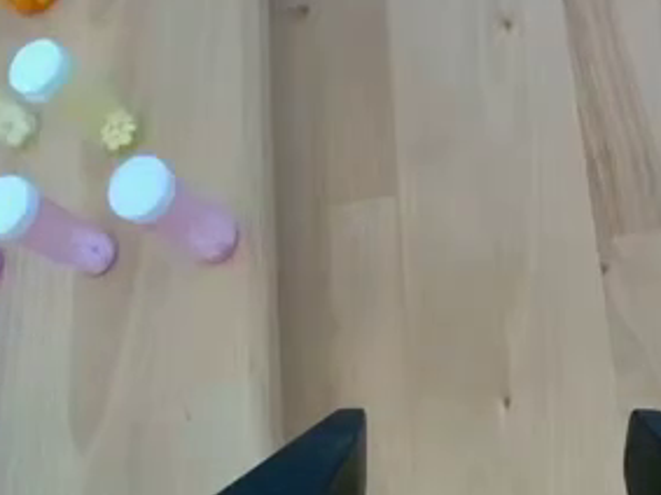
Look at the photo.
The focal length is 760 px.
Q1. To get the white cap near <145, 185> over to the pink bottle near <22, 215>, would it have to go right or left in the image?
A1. left

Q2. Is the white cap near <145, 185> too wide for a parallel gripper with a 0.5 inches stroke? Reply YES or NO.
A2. YES

